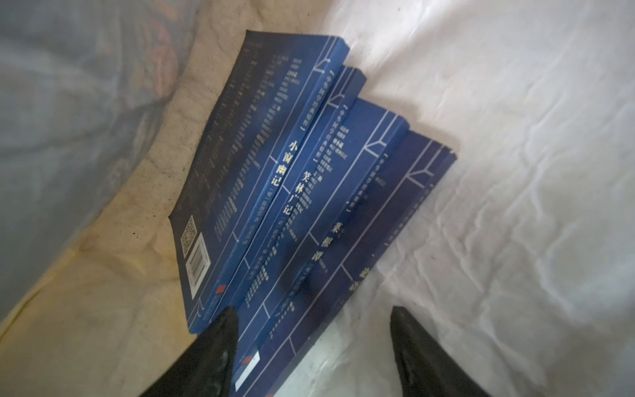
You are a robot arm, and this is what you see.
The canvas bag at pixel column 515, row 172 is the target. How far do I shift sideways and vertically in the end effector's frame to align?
right: 2.7 inches and up: 2.3 inches

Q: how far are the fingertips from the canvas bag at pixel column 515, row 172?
3.6 inches

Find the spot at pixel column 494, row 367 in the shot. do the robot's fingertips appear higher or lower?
higher

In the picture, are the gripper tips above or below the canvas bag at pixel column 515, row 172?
below

